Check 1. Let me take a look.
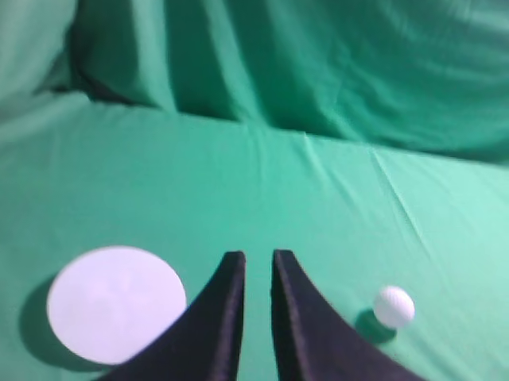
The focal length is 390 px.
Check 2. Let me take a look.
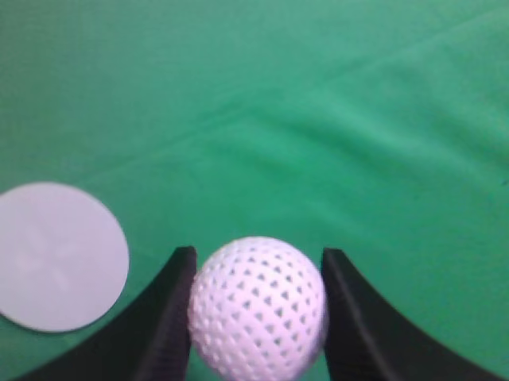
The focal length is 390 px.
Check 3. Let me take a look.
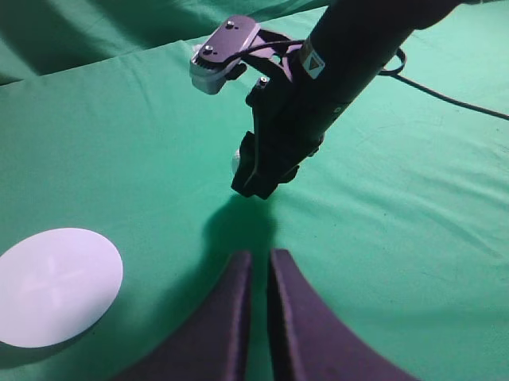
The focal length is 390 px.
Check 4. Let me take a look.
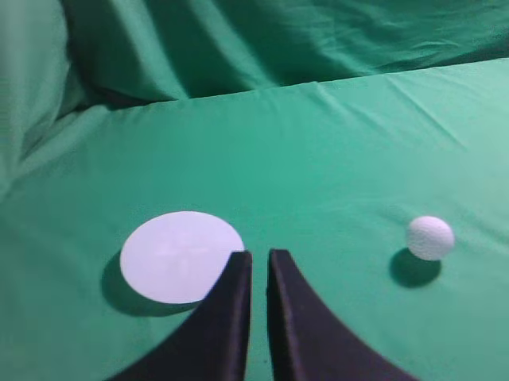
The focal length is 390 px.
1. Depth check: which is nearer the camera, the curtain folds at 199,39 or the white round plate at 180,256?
white round plate
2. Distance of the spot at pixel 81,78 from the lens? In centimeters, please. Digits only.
67.7
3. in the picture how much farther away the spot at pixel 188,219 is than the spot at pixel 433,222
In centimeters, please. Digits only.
7.8
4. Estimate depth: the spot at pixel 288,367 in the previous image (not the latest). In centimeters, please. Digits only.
6.6
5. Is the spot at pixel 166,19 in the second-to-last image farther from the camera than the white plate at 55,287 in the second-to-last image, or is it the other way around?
spot at pixel 166,19 in the second-to-last image
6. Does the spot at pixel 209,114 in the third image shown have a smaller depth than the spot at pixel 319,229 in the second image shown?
nope
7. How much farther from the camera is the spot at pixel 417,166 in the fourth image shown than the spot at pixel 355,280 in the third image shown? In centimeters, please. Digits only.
13.7
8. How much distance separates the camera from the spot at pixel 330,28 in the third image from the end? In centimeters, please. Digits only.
25.3
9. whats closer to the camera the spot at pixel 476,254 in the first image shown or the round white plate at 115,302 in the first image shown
round white plate at 115,302 in the first image shown
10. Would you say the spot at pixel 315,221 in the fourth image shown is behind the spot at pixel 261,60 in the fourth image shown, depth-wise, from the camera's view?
nope
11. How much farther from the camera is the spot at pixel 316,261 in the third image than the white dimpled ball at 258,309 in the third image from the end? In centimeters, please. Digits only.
26.9
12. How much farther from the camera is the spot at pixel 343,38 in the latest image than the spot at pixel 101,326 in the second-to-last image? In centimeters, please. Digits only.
39.9
